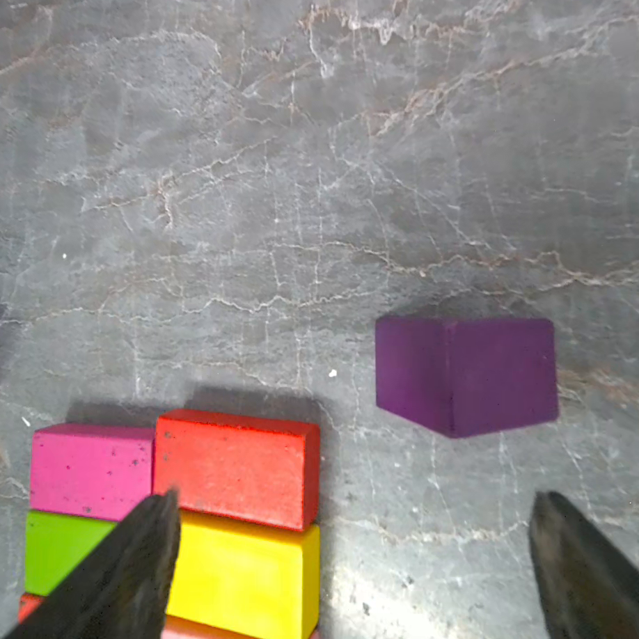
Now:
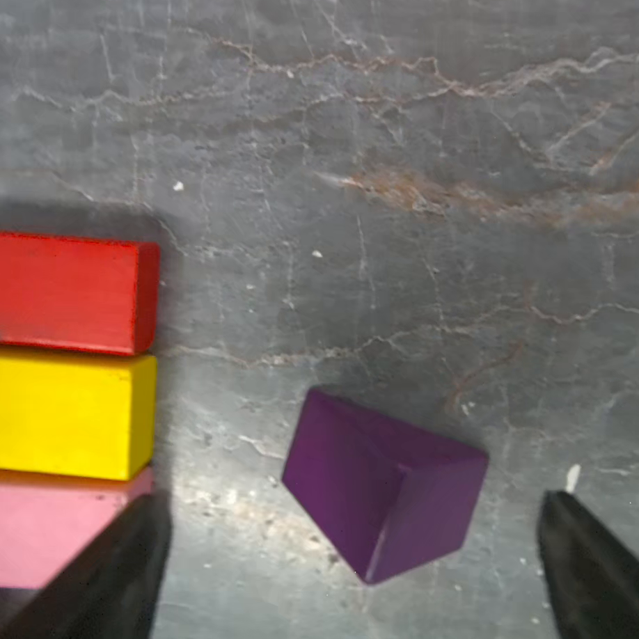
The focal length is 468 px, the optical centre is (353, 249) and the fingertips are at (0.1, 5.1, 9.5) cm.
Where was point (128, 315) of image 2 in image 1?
[298, 495]
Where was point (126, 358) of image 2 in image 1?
[297, 533]
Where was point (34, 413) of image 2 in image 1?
[228, 578]
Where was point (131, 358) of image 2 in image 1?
[301, 534]
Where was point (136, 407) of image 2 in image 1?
[307, 580]
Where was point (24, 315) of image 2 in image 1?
[220, 490]
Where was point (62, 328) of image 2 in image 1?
[247, 503]
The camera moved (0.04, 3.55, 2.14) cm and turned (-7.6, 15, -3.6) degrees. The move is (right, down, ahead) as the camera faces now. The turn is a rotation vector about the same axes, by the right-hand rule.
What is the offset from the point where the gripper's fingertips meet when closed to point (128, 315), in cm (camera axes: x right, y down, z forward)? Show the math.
In image 1: (298, 495)
Lens distortion: small, but non-square pixels can throw off triangulation
Depth ≈ 13.0 cm
Right of the camera = (x - centre x) × depth / focal length = (128 - 353) × 13.0 / 468 = -6.2 cm
Down from the camera = (y - centre y) × depth / focal length = (315 - 249) × 13.0 / 468 = 1.8 cm
From the fingertips = (right, down, depth) - fingertips = (-6.2, 1.8, 13.0) - (0.1, 5.1, 9.5) = (-6.3, -3.3, 3.5) cm
Would the fingertips close on that exact spot? no
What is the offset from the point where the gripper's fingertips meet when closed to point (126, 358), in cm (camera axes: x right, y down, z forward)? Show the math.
In image 1: (297, 533)
Lens distortion: small, but non-square pixels can throw off triangulation
Depth ≈ 13.7 cm
Right of the camera ≈ -6.7 cm
Down from the camera ≈ 3.0 cm
From the fingertips = (right, down, depth) - fingertips = (-6.7, 3.0, 13.7) - (0.1, 5.1, 9.5) = (-6.8, -2.1, 4.2) cm
Would the fingertips close on that exact spot? no
